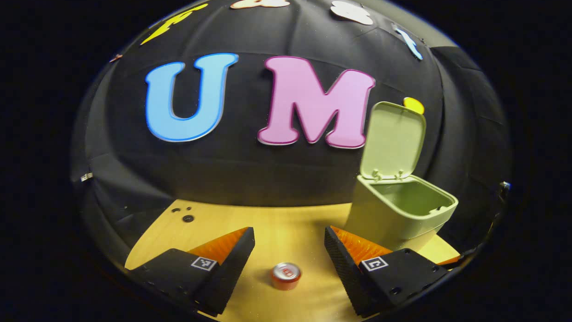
Please identify which of the surface at x=207, y=251 and the surface at x=196, y=146 is nearest the camera.
The surface at x=207, y=251
Which is farther from the spot the photo was taken from, the surface at x=379, y=182 or the surface at x=345, y=179?
The surface at x=345, y=179
How far does the camera sit from the surface at x=391, y=233? Measure in m.
0.148 m
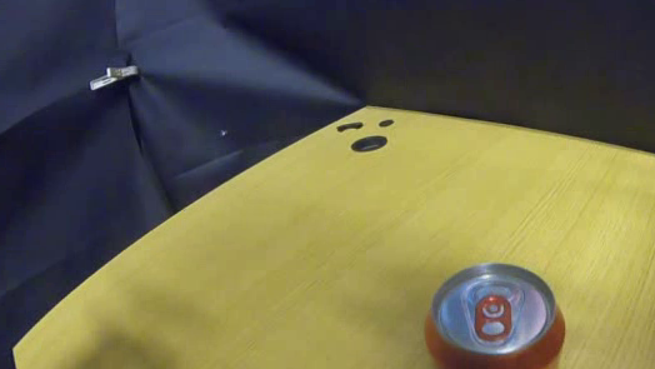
Please identify which of the surface at x=353, y=360 and the surface at x=488, y=50 is nearest the camera.
The surface at x=353, y=360
Which is farther from the spot the photo was taken from, the surface at x=370, y=154 or the surface at x=544, y=257?
The surface at x=370, y=154
How far does the camera sit from the surface at x=303, y=234? Measure in m.
0.424 m
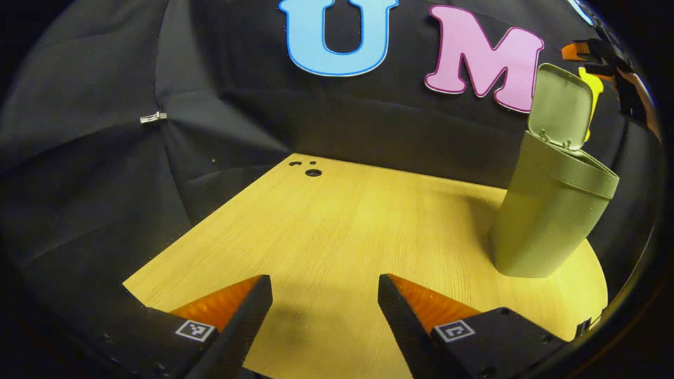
Please identify which of the surface at x=300, y=194 and the surface at x=197, y=278 is nearest the camera.
The surface at x=197, y=278
Which is farther from the spot the photo was taken from, the surface at x=226, y=101 or the surface at x=241, y=265?
The surface at x=226, y=101
How far does the camera sit from the surface at x=152, y=304? Measure in m.
0.219 m
